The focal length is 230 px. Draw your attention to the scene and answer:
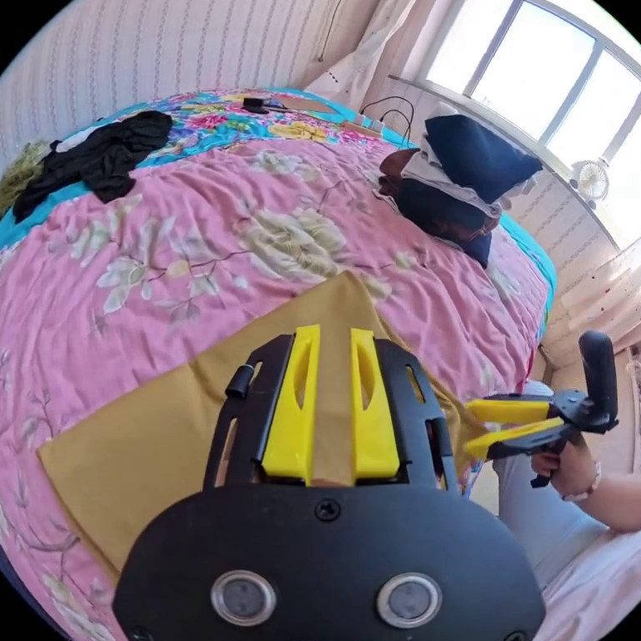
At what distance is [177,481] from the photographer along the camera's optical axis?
0.611ft

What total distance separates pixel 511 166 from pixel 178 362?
2.542 feet

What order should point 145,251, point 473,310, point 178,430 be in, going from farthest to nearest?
point 473,310, point 145,251, point 178,430

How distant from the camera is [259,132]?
0.674m

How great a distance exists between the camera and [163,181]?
420mm

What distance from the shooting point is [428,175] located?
0.475 meters

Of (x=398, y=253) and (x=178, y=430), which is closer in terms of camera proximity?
(x=178, y=430)

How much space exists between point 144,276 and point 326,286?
0.295 m

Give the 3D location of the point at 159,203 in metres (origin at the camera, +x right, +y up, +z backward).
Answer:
(-0.326, 0.234, -0.372)

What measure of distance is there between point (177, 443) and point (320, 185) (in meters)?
0.569

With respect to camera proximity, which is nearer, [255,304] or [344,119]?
[255,304]

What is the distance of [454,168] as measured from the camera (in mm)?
427

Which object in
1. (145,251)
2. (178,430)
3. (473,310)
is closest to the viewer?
(178,430)

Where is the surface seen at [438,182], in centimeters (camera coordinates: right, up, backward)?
(28.1, 33.9, -46.5)

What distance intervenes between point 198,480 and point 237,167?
0.615 m

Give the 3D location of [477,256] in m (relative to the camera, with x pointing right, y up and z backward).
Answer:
(0.408, 0.172, -0.513)

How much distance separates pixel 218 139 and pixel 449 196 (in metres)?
0.733

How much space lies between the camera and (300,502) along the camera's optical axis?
0.152 ft

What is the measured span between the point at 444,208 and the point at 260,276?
0.460m

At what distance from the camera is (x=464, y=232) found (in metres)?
0.483

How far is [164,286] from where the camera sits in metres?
0.312

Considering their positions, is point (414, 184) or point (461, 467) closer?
point (461, 467)

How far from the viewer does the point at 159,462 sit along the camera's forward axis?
19.1 cm
